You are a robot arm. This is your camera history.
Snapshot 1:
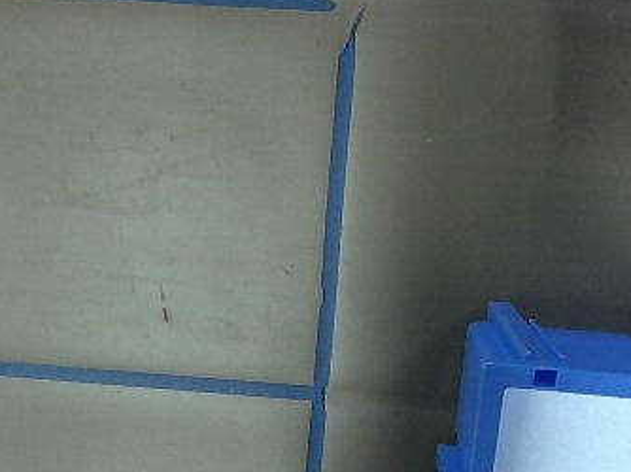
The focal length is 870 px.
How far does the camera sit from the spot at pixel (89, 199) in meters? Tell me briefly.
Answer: About 0.537 meters.
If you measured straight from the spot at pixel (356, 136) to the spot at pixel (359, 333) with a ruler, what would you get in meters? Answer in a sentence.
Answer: It comes to 0.121 meters.
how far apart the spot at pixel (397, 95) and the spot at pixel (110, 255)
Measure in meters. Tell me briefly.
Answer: About 0.201 meters, straight-line.
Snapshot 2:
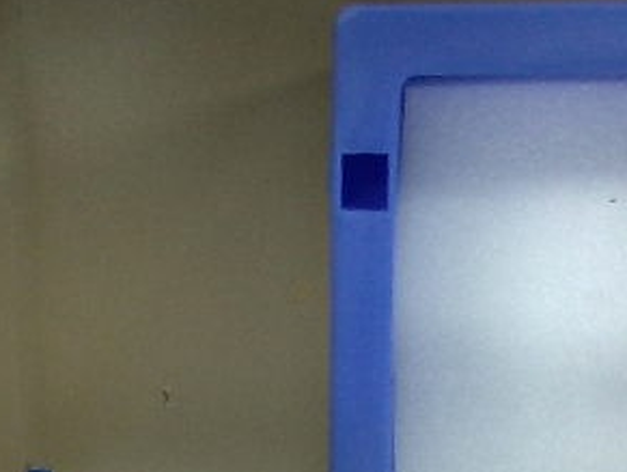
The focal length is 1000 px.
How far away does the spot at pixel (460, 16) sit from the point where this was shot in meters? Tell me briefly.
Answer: 0.172 meters or so.
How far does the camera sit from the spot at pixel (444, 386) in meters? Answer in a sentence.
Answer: I'd say 0.304 meters.
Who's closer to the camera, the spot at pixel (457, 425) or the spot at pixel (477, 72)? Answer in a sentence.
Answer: The spot at pixel (477, 72) sits closer.
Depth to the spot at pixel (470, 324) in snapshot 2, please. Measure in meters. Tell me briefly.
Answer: Somewhere near 0.300 meters.
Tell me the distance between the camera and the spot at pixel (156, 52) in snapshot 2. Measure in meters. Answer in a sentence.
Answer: Its depth is about 0.316 meters.
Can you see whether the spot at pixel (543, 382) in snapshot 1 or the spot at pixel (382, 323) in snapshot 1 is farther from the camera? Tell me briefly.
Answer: the spot at pixel (382, 323) in snapshot 1
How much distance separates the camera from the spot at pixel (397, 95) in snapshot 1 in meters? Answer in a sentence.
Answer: It's 0.518 meters away.
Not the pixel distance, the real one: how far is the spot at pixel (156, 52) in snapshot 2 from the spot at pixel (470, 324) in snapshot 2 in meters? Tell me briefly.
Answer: Estimated: 0.128 meters.
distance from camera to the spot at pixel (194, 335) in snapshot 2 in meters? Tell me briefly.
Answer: 0.333 meters.
